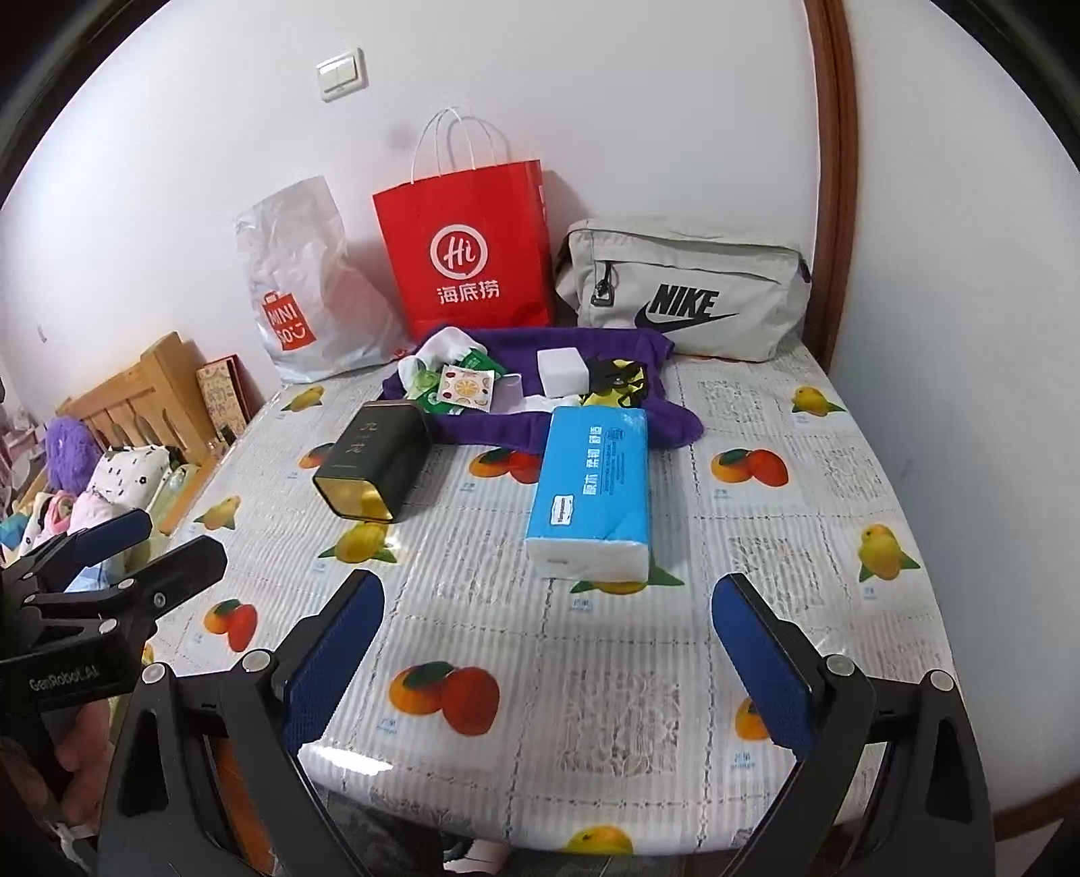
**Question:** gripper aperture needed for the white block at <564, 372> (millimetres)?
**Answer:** Around 57mm across.

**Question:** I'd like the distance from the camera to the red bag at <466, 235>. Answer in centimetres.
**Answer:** Its depth is about 51.7cm.

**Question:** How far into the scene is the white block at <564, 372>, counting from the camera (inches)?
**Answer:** The depth is 18.2in.

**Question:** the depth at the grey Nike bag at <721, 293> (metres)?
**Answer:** Close to 0.491m.

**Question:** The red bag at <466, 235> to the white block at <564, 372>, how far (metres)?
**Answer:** 0.260m

